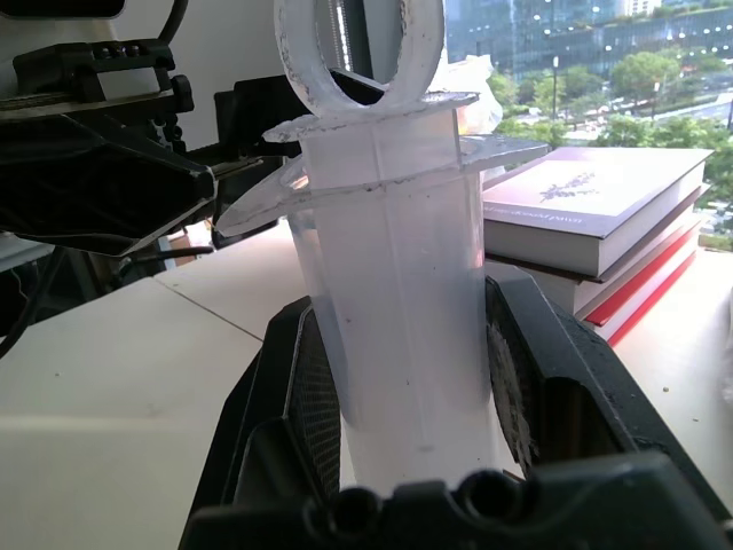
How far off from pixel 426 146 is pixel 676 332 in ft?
1.192

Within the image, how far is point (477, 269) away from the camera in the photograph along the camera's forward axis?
0.270ft

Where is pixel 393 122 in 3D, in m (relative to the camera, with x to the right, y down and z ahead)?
(0.005, -0.023, 0.070)

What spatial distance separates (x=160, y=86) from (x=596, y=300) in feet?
0.995

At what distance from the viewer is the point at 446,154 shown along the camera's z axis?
74 mm

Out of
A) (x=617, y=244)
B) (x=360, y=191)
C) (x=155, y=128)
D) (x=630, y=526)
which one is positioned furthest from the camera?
(x=617, y=244)

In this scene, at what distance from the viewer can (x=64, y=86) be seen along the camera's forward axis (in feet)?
0.390

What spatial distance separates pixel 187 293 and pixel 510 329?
0.537 meters

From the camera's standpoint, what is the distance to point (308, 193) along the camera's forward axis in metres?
0.076

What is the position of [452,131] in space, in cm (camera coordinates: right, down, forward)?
(1.5, -2.3, 7.3)

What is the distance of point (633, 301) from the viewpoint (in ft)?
1.137

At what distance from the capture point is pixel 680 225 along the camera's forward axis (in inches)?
15.27

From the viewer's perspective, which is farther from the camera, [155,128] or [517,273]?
[155,128]

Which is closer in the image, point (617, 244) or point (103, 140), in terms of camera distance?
point (103, 140)

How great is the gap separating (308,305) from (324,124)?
35mm

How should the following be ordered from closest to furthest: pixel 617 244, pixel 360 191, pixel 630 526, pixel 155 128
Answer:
pixel 630 526 → pixel 360 191 → pixel 155 128 → pixel 617 244

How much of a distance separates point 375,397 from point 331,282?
1.02 inches

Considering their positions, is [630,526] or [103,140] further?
[103,140]

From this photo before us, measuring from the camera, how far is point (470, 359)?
0.087m

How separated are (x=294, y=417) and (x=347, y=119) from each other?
0.149ft

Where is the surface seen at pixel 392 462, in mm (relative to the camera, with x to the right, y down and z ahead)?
(7, 40, 95)

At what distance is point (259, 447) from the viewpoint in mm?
61

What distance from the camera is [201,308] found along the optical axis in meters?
0.509
